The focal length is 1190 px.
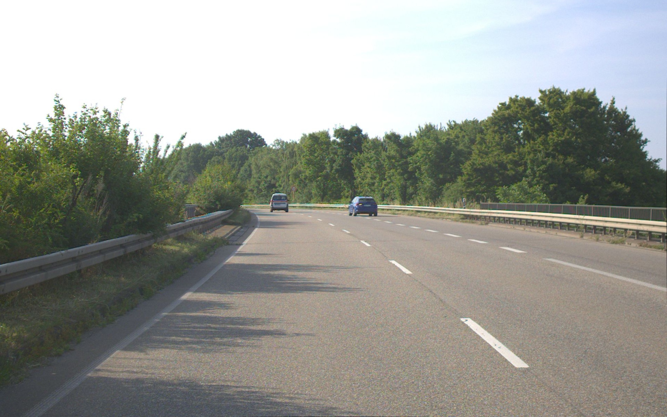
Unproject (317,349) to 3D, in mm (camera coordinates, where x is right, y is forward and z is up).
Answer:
(-138, 11673, -1414)

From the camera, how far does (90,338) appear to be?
1192 centimetres

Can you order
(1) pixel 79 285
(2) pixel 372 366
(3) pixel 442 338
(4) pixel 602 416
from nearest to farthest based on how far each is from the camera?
(4) pixel 602 416, (2) pixel 372 366, (3) pixel 442 338, (1) pixel 79 285

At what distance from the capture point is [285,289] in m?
18.9

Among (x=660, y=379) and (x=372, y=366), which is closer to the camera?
(x=660, y=379)

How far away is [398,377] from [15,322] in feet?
14.0

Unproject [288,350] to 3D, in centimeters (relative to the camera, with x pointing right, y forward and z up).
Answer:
(-42, 1157, -141)

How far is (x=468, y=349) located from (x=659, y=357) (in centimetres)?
181

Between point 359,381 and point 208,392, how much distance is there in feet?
4.21

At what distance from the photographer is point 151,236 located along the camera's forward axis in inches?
821

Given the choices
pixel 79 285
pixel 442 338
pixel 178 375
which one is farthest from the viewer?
pixel 79 285

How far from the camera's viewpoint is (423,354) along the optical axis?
449 inches

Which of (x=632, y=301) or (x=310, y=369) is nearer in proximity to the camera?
(x=310, y=369)

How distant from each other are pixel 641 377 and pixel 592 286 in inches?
381

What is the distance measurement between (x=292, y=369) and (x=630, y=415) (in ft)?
10.4

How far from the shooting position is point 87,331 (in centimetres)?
1237

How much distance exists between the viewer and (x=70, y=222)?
15.9 meters

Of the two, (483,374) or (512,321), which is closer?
(483,374)

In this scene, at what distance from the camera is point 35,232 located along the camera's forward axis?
12847mm

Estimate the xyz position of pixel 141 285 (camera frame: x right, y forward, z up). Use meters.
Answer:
(-2.59, 16.24, -1.10)

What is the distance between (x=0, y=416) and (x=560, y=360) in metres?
5.25

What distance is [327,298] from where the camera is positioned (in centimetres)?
1729

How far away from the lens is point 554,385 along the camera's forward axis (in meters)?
9.52
